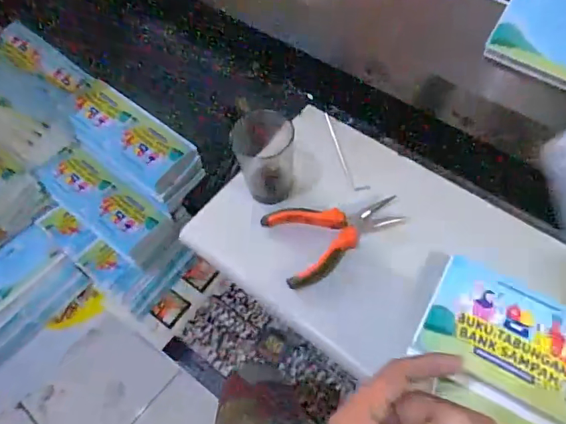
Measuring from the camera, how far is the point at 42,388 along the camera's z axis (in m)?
1.134

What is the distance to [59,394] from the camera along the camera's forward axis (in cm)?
111.7

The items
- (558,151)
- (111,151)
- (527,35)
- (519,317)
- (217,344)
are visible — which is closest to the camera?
(558,151)

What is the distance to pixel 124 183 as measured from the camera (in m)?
1.025

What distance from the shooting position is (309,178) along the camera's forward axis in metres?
0.549

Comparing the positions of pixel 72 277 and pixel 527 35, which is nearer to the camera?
pixel 527 35

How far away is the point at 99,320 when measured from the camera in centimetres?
119.2

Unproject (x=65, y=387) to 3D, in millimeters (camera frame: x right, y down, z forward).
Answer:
(-534, 431, 1126)

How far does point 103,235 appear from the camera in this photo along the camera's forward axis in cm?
104.3

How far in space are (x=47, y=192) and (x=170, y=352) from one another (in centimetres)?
49.8

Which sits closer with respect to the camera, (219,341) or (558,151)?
(558,151)

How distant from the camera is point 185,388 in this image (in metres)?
1.106

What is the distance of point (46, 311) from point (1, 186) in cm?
33.4

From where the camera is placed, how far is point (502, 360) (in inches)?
16.68

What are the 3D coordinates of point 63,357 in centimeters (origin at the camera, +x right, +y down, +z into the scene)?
(-55.4, 36.8, 116.2)

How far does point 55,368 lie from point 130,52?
2.594 feet

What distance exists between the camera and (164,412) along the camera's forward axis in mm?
1088

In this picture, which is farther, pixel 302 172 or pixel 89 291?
pixel 89 291

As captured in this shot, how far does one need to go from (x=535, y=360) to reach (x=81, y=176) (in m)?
0.960

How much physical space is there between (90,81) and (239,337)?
2.282ft

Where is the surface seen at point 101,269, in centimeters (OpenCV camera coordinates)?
(-42.3, 13.5, 106.8)

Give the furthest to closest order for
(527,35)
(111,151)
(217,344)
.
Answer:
(217,344), (111,151), (527,35)

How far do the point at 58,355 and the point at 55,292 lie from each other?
0.521 feet
